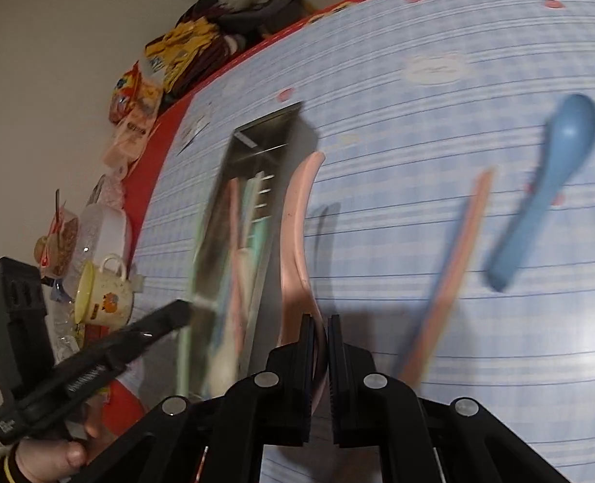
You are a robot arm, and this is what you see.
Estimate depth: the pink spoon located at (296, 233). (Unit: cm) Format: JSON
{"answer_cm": 14.2}
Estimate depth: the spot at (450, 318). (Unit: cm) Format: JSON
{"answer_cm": 15.2}
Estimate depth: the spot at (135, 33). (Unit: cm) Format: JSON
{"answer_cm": 76.7}
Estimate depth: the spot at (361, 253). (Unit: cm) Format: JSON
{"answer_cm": 20.5}
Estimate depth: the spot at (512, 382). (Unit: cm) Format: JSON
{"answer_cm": 11.6}
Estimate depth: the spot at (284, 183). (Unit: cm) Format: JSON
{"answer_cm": 22.0}
